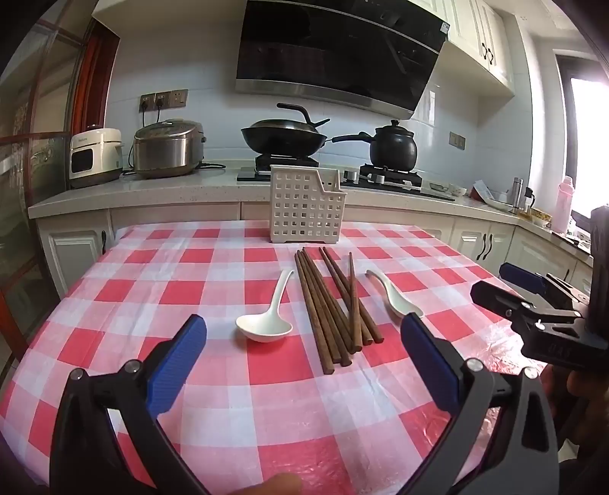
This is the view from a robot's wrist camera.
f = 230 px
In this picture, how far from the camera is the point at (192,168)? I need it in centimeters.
Roughly 73.9 cm.
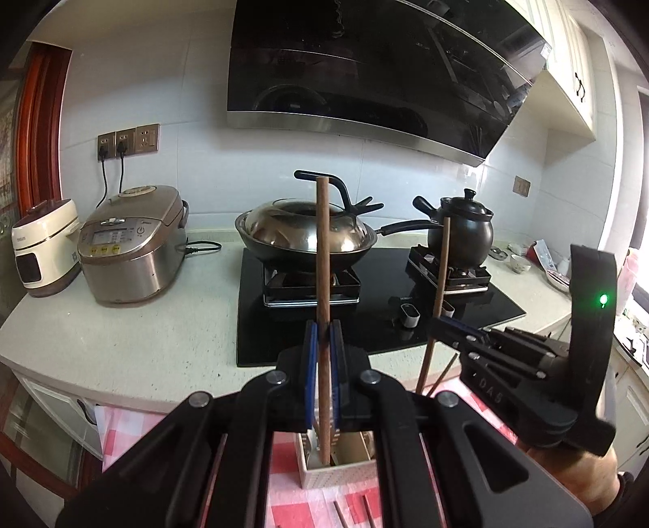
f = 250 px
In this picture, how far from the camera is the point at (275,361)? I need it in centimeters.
Roughly 39.2 cm.
